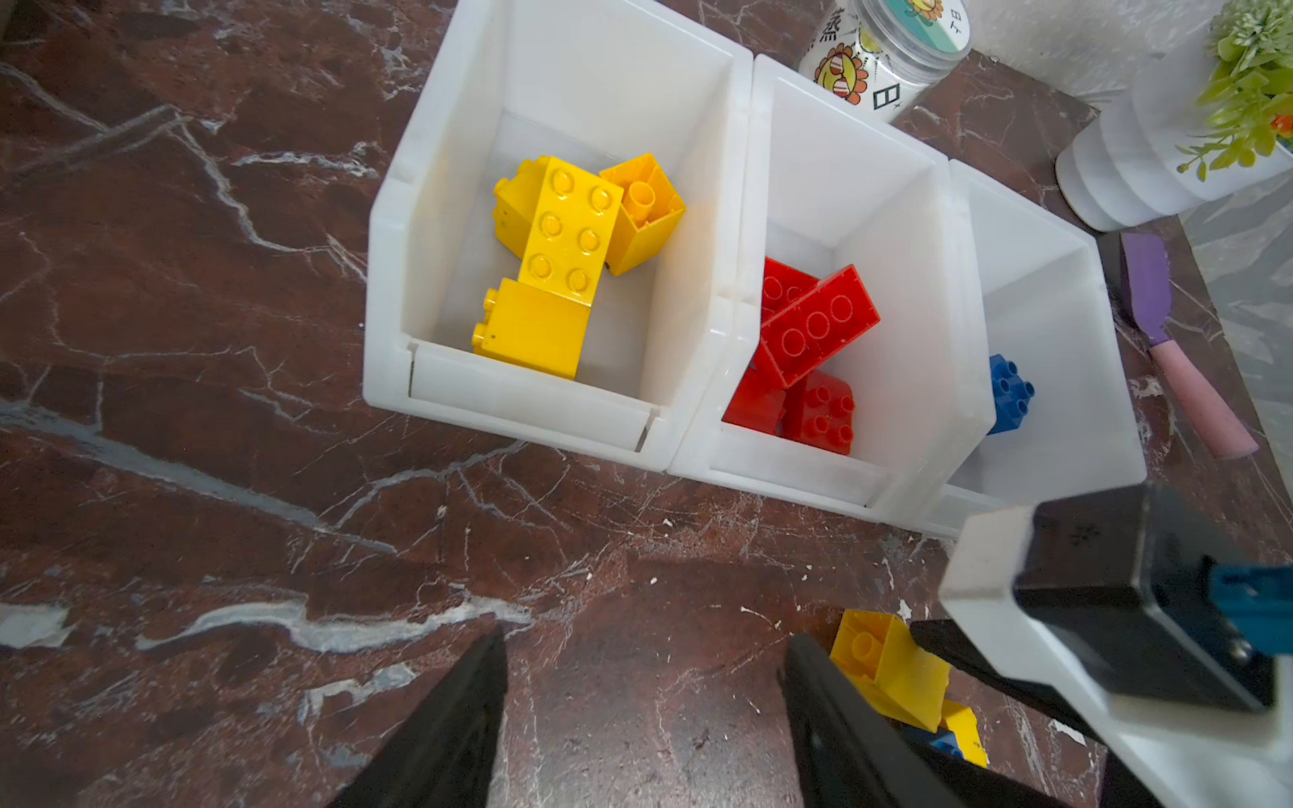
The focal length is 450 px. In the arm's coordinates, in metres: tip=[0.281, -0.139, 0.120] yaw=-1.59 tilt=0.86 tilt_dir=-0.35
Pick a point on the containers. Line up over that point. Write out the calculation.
Containers: pixel (533, 413)
Spot straight below the gripper: (551, 613)
Offset right in the picture ≈ -0.018 m
Offset up in the picture ≈ 0.070 m
Picture right, in the arm's axes = (cos(yaw), sin(yaw)) = (cos(-1.59), sin(-1.59)) = (-0.019, -1.000)
Picture up, in the arm's axes = (-sin(yaw), cos(yaw)) = (1.000, -0.019)
Move = offset right × picture right + offset up × picture up = -0.018 × (-0.019, -1.000) + 0.070 × (1.000, -0.019) = (0.070, 0.017) m
New position = tip + move = (0.281, -0.139) + (0.070, 0.017) = (0.351, -0.122) m
Length of the move = √(0.070² + 0.017²) = 0.072 m
Lined up to begin with (within 0.02 m)? 0.072 ≥ 0.02, so no
